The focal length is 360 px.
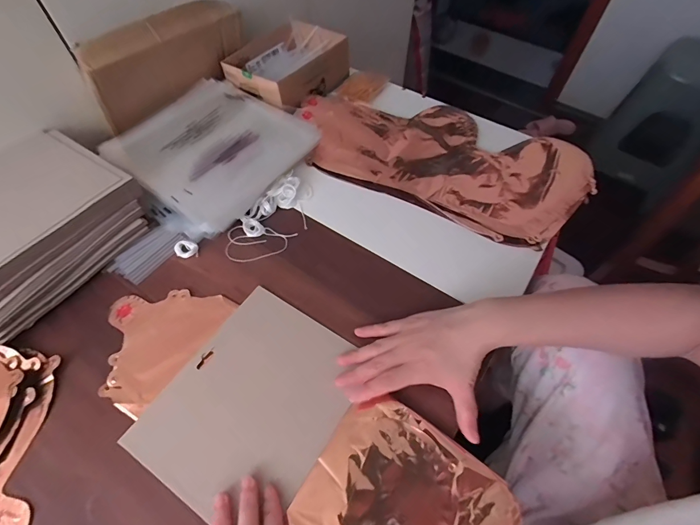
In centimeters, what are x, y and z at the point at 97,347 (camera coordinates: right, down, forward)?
(-27.4, 9.3, 38.6)

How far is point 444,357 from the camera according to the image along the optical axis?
1.134 ft

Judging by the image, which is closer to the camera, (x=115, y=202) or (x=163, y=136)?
(x=115, y=202)

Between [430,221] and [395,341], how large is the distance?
20.6 cm

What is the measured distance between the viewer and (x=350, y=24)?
126.4 cm

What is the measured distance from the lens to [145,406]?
1.152 ft

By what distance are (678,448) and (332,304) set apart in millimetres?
676

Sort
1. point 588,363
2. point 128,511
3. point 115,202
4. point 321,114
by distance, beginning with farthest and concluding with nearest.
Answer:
point 321,114 > point 115,202 > point 588,363 > point 128,511

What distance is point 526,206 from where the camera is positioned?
497 mm

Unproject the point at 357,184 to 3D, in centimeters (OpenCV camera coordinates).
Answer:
(1.1, -11.5, 52.2)

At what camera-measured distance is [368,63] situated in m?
1.377

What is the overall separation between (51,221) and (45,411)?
205mm

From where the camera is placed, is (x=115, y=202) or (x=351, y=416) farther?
(x=115, y=202)

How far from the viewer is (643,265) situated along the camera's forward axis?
2.722 ft

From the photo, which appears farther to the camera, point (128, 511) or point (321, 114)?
point (321, 114)

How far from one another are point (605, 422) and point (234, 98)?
0.651m

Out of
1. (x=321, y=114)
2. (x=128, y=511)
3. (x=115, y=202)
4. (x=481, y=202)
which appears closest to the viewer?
(x=128, y=511)

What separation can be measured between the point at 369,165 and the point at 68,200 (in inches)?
15.15

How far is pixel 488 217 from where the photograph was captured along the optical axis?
0.485m

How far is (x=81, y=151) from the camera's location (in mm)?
451

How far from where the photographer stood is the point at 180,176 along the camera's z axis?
1.515 feet

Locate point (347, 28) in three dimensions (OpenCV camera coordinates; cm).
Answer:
(-1.0, -84.3, 128.4)

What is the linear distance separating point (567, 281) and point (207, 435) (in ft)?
1.427
